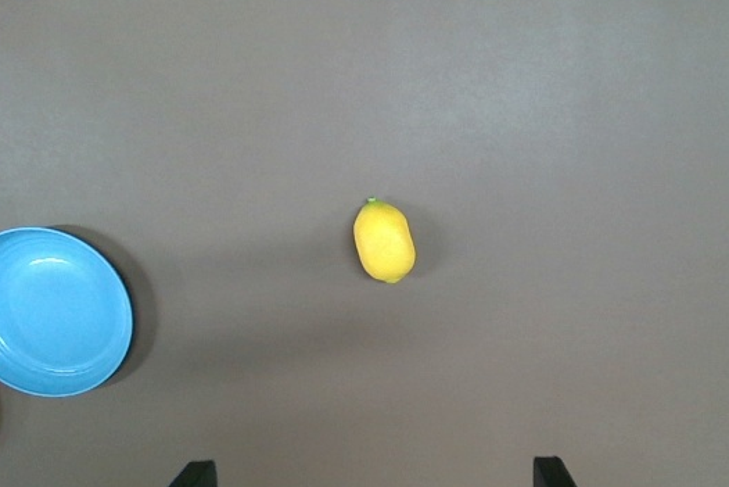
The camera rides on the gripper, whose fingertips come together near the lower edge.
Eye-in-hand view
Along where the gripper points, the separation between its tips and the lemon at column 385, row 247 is thirty-nine centimetres.
